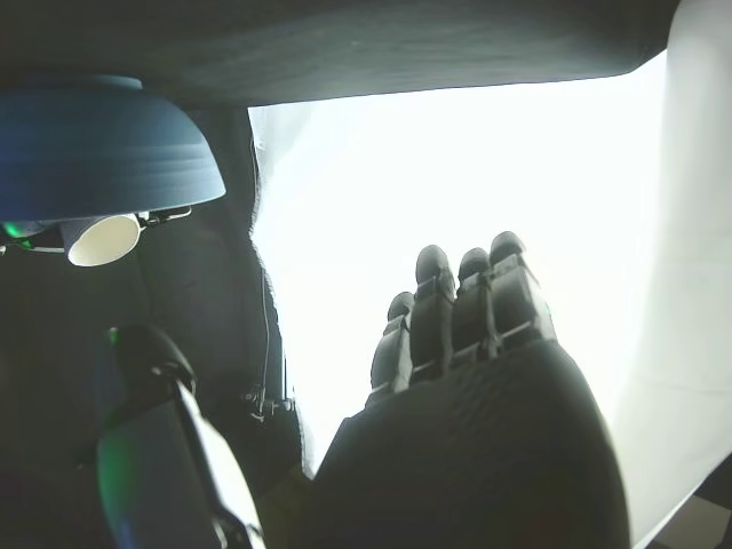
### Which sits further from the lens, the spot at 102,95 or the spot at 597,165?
the spot at 597,165

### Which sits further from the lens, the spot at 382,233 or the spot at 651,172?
the spot at 382,233

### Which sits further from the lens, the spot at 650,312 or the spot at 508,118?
the spot at 508,118

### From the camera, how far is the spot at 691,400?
around 8.7 in

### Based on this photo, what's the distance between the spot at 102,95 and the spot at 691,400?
around 14.9 in

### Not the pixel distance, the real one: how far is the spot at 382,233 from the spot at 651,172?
around 9.5 in

